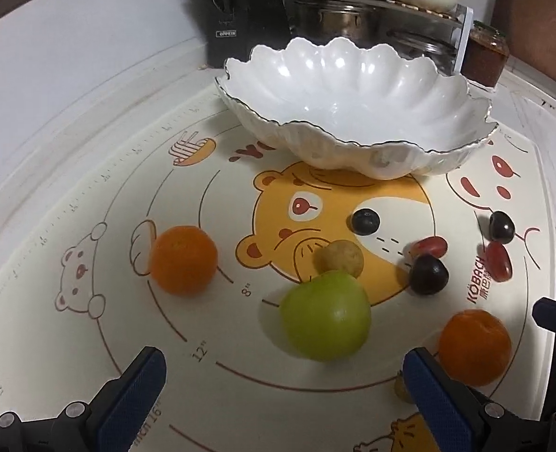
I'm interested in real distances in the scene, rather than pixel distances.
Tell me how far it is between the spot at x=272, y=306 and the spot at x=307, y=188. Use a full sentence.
In the real scene, the spot at x=272, y=306 and the spot at x=307, y=188 are separated by 0.110 m, point to point.
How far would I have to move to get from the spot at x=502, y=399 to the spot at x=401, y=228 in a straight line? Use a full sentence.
The vector from the spot at x=502, y=399 to the spot at x=401, y=228 has a length of 0.151 m.
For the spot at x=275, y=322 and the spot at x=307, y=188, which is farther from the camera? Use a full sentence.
Comparing how far the spot at x=275, y=322 and the spot at x=307, y=188 are from the camera, the farther is the spot at x=307, y=188.
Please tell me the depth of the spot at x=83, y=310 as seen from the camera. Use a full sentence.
From the lens, the spot at x=83, y=310 is about 0.180 m away.
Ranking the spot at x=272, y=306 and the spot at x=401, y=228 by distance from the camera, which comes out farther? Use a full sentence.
Between the spot at x=401, y=228 and the spot at x=272, y=306, the one that lies farther from the camera is the spot at x=401, y=228.
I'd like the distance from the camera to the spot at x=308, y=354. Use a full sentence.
The distance from the camera to the spot at x=308, y=354 is 0.135 m.
